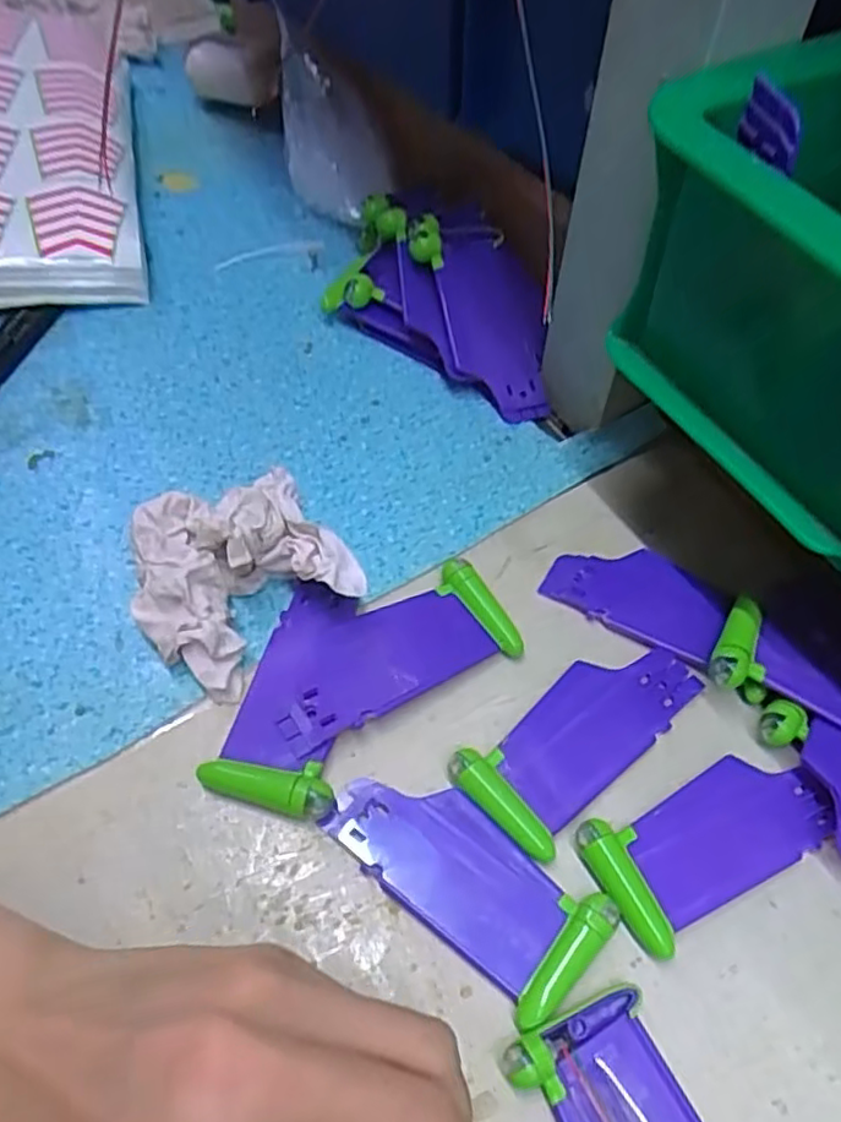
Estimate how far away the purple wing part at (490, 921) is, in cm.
24.0
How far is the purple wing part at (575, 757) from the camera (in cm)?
26.6
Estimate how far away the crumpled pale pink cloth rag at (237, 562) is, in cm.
27.3
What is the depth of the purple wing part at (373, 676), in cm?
27.3
